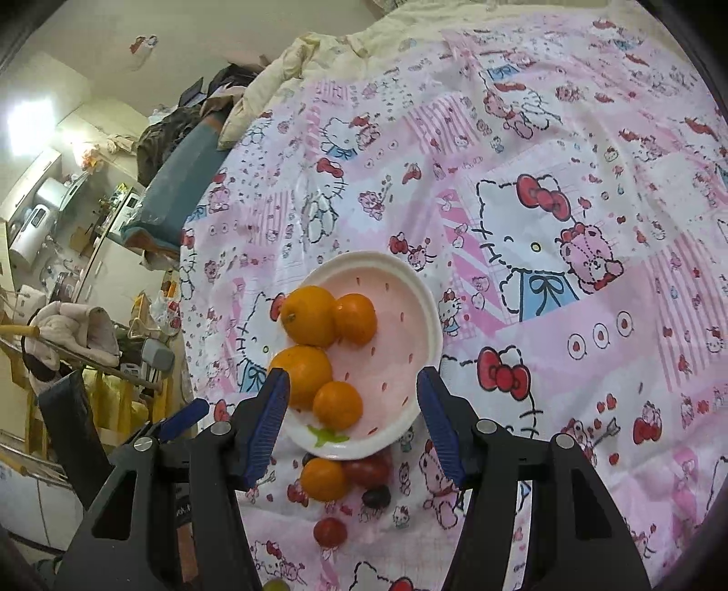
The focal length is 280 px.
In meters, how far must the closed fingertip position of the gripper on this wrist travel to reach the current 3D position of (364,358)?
0.135

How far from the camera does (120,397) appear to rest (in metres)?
1.162

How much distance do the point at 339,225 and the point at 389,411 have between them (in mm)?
210

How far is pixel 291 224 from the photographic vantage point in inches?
15.71

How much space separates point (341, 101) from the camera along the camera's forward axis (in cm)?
46.6

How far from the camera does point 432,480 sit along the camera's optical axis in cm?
17.3

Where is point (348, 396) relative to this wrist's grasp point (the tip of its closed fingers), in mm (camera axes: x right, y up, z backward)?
(-5, -42, -98)

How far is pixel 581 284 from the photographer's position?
0.159 meters

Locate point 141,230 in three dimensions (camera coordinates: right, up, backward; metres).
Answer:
(-0.387, 0.133, -0.395)

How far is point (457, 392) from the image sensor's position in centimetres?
18.7

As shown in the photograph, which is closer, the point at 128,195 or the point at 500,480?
the point at 500,480

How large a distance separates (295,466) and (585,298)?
30.4 cm

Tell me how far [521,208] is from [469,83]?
0.732ft

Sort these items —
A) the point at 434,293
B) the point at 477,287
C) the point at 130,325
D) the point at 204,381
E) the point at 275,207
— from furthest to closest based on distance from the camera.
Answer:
the point at 130,325 → the point at 275,207 → the point at 204,381 → the point at 434,293 → the point at 477,287

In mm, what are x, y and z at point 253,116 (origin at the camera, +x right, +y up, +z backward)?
(-278, 523, -623)

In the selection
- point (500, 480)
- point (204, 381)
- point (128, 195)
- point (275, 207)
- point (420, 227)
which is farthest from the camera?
point (128, 195)

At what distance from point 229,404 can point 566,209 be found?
0.425 metres

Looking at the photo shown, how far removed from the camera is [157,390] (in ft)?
3.948

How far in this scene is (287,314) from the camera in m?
0.267

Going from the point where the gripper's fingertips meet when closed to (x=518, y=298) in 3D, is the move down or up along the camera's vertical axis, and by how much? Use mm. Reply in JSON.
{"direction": "up", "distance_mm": 40}

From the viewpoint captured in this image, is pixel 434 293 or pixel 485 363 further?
pixel 434 293

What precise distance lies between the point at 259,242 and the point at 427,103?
321mm

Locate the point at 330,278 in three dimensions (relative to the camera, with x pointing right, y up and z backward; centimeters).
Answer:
(-2.4, 2.6, -29.9)

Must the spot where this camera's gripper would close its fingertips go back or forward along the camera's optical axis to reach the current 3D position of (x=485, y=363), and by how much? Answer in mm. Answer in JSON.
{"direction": "forward", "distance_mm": 59}

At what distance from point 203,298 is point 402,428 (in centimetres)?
41.8

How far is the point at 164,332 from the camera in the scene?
1.715 m
